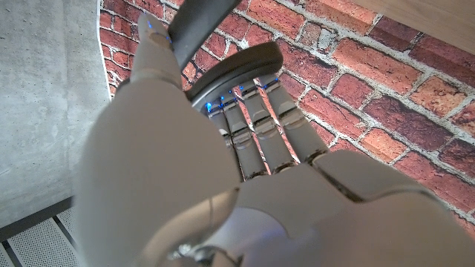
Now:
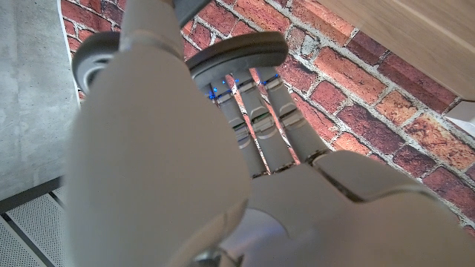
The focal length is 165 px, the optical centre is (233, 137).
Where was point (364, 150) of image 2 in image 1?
[399, 148]
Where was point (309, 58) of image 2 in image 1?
[327, 52]
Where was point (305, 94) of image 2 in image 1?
[325, 90]
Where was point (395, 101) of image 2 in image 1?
[436, 89]
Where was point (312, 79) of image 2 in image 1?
[332, 74]
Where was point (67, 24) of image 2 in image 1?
[105, 48]
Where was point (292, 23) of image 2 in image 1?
[306, 19]
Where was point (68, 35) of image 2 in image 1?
[105, 58]
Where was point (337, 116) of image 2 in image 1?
[364, 111]
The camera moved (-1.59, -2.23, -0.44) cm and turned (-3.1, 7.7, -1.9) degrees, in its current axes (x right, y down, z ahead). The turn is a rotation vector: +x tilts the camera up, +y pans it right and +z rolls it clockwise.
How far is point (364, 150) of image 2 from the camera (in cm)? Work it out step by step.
Match in image 1: (399, 148)
Lens distortion: small
Without the rotation = (399, 148) rotated by (3.1, -7.7, 1.9) degrees = (359, 143)
Parallax in y = 143 − 150 = -7 px, too small to triangulate
Depth by eye ≈ 48.2 cm
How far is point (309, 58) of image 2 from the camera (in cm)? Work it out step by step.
Match in image 1: (327, 52)
Lens distortion: small, but non-square pixels can throw off triangulation
Depth by eye ≈ 46.0 cm
